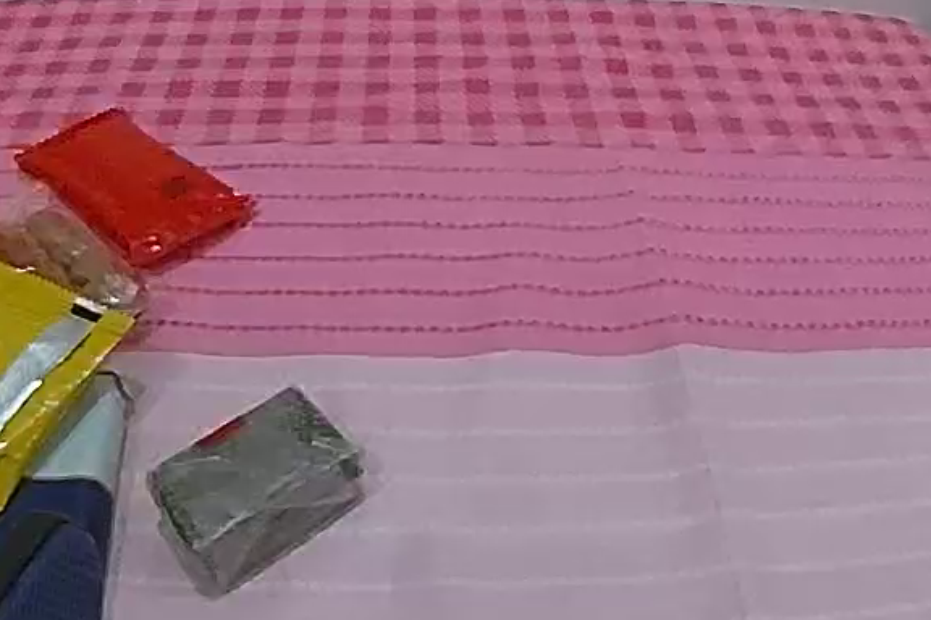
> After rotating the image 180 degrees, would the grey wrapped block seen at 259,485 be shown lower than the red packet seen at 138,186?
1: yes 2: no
2
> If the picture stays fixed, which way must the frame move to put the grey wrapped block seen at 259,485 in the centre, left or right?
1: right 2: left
2
